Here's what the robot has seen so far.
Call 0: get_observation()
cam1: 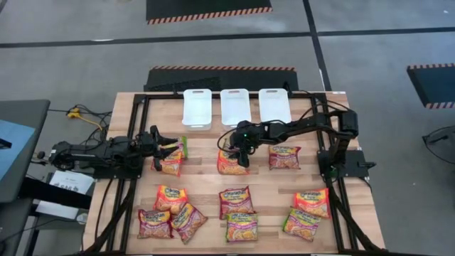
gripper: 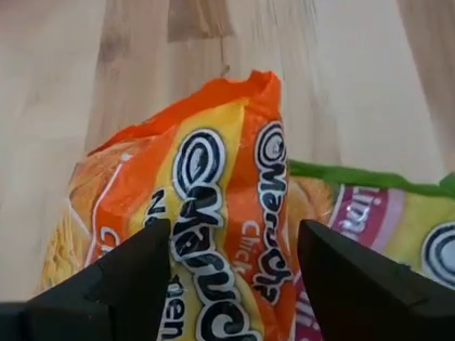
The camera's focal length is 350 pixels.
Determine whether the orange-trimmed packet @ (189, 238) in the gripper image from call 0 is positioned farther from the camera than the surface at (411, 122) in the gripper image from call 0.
no
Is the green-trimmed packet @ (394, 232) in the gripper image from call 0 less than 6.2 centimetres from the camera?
no
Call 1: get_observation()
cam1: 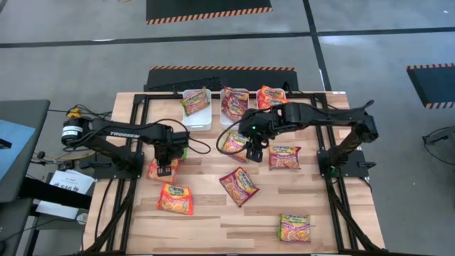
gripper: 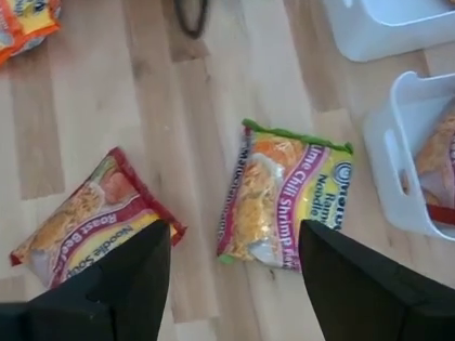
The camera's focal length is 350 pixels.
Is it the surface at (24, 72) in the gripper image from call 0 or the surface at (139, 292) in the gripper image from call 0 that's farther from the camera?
The surface at (24, 72) in the gripper image from call 0 is farther.
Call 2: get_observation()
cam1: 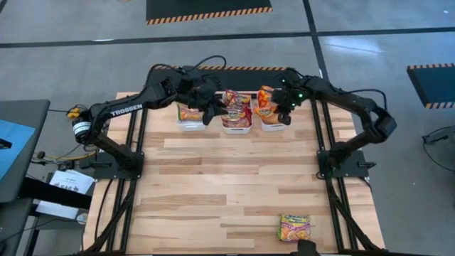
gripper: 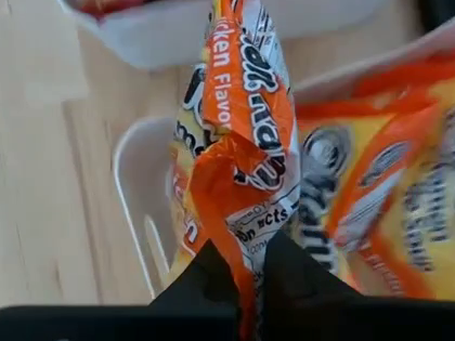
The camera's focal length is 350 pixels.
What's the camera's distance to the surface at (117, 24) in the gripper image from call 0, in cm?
It's 22.0 centimetres away.
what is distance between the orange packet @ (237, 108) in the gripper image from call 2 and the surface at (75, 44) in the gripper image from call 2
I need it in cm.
About 20.9 centimetres apart.
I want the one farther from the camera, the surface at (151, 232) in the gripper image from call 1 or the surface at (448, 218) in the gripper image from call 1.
The surface at (448, 218) in the gripper image from call 1, I'd say.
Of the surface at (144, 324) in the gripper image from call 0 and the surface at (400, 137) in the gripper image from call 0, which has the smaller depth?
The surface at (144, 324) in the gripper image from call 0, it seems.
